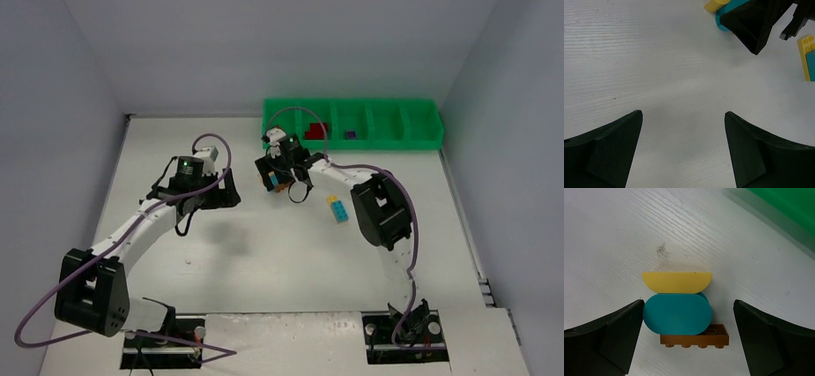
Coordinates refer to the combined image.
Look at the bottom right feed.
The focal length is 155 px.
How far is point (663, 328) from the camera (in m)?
0.140
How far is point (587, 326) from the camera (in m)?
0.083
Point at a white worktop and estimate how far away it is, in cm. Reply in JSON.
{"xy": [622, 235], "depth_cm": 16.8}
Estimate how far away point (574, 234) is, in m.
0.170
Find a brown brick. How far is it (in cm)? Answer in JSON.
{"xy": [695, 338], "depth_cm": 14.0}
